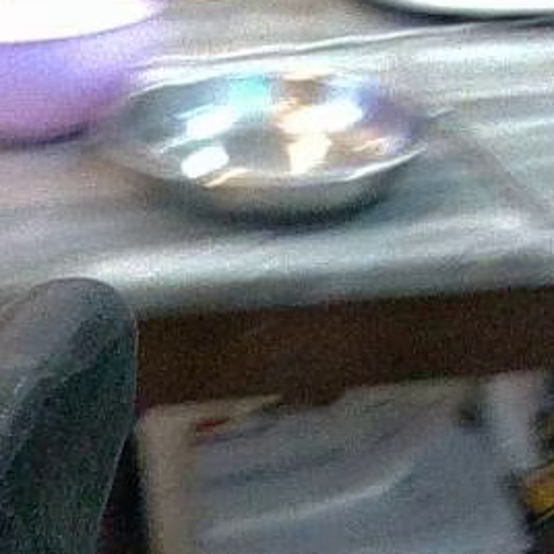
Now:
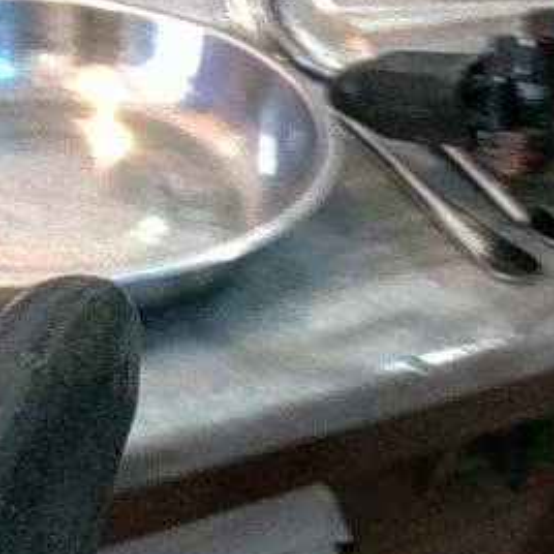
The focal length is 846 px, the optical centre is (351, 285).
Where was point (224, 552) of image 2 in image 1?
[420, 544]
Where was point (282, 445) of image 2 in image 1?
[386, 292]
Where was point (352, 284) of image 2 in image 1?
[442, 215]
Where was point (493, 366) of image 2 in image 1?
[525, 263]
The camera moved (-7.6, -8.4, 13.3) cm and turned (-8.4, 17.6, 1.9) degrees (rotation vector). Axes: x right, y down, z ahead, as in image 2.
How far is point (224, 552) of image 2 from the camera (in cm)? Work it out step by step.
In image 1: (420, 544)
Lens distortion: small
With the camera's turn undone = (420, 544) rotated by (8.4, -17.6, -1.9) degrees = (165, 418)
Shift in y = 418 - 552 = -134 px
Pixels from centre = 418 - 285 = 133 px
Depth = (focal length × move down - pixels from centre × move ahead) / shift = (846 × (-8.4) - 133 × 13.3) / (-134) = (-7106.4 - 1768.9) / (-134) = -8875.3 / (-134) = 66.2 cm
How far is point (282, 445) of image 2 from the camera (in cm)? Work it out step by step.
In image 1: (386, 292)
Lens distortion: small
With the camera's turn undone = (386, 292) rotated by (8.4, -17.6, -1.9) degrees = (117, 168)
Shift in y = 168 - 445 = -277 px
Pixels from centre = 168 - 285 = -117 px
Depth = (focal length × move down - pixels from centre × move ahead) / shift = (846 × (-8.4) - (-117) × 13.3) / (-277) = (-7106.4 - (-1556.1)) / (-277) = -5550.3 / (-277) = 20.0 cm
